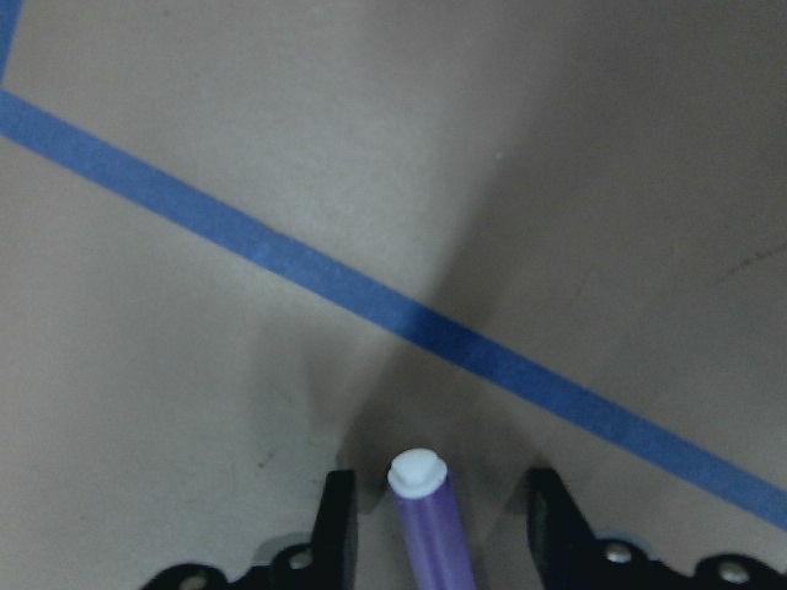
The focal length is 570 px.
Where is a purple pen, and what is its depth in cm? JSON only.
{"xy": [419, 479], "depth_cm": 14.2}
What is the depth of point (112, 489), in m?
0.16
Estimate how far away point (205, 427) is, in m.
0.15
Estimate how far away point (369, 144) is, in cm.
12.8
